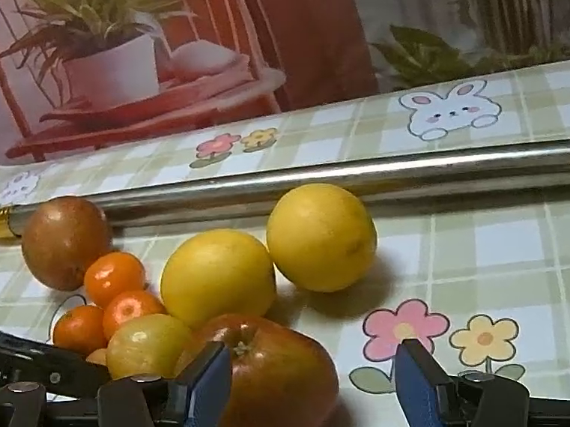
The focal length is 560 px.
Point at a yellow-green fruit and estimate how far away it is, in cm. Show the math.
Position in the image: (320, 233)
Endpoints: (296, 188), (346, 288)
Apparent size = sqrt((346 - 296)**2 + (288 - 188)**2) = 112 px
Real size ~ 5.6 cm
Distance from the camera = focal length * real size / apparent size = 560 * 5.6 / 112 = 28.0 cm
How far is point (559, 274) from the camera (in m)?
0.254
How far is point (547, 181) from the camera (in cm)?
29.0
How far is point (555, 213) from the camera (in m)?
0.286
